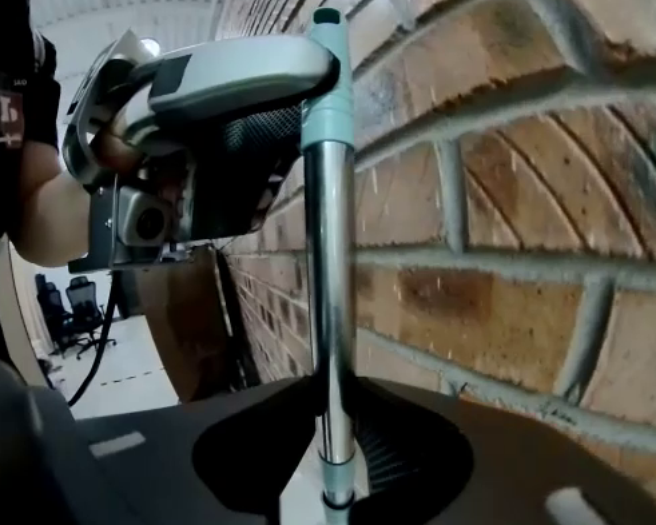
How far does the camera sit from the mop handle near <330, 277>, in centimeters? Around 9 cm
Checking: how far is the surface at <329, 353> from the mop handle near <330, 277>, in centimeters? Around 4 cm
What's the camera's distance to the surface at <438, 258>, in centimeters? Around 9 cm
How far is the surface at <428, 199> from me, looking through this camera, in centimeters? Around 9 cm
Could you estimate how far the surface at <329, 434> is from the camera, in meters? Around 0.09 m
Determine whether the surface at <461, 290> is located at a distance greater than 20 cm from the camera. No
